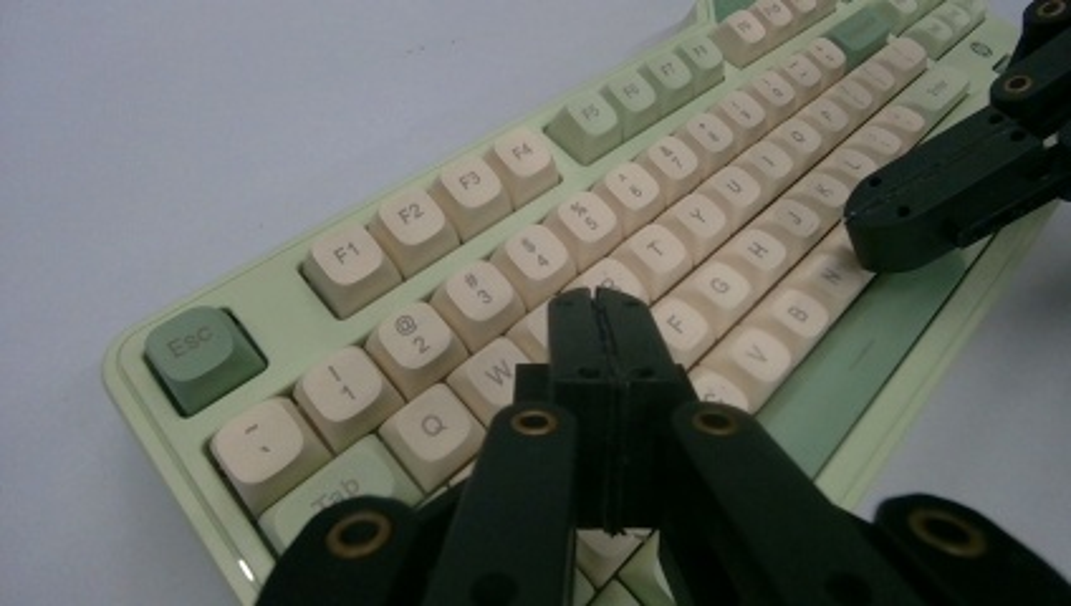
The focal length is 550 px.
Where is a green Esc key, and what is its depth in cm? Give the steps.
Position in the image: (203, 354)
Endpoints: (177, 317), (226, 393)
Size in pixels = sqrt((226 - 177)**2 + (393 - 317)**2) = 90 px
Real size ~ 1.9 cm
Depth = focal length * real size / size in pixels = 550 * 1.9 / 90 = 11.6 cm
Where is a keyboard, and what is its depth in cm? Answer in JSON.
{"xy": [309, 387], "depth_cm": 11.5}
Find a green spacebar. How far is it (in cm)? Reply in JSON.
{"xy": [817, 407], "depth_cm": 13.2}
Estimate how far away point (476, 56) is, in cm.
24.2
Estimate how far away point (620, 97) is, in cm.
17.4
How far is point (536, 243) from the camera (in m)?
0.143
